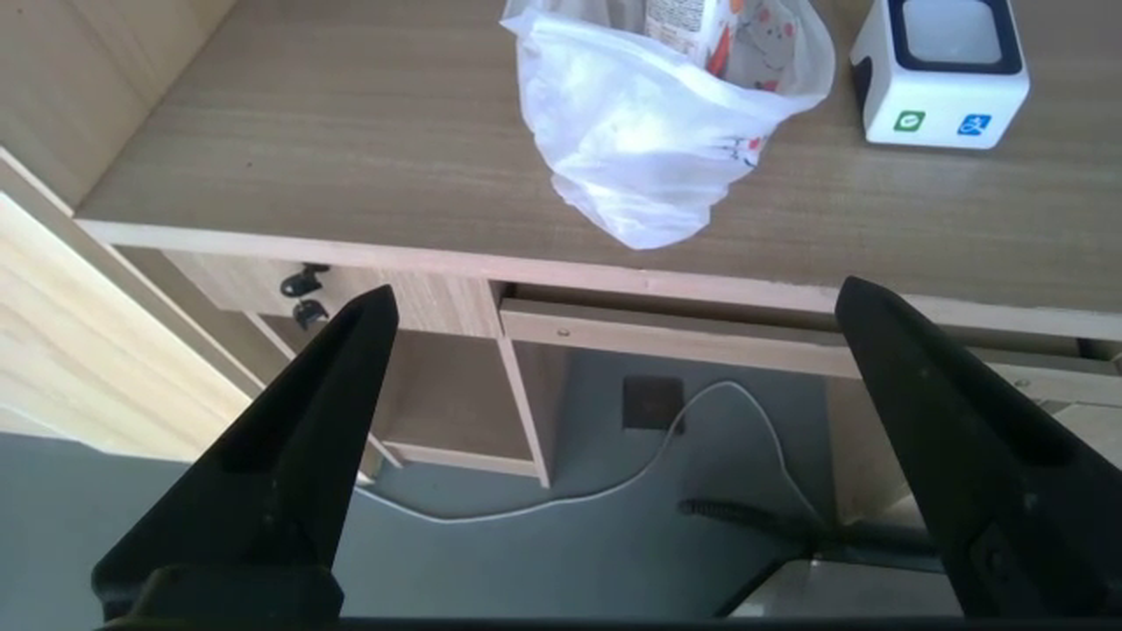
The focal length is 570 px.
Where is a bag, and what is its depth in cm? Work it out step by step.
Pixel: (653, 132)
Edges: (667, 46), (667, 244)
Span in the image = 244 - 46 = 198 px
Physical span ≈ 11.8 cm
Distance from the camera = focal length × physical span / span in the image = 570 × 11.8 / 198 = 34.0 cm
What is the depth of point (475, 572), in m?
0.991
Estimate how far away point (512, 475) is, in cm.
107.0
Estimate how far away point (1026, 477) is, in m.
0.077
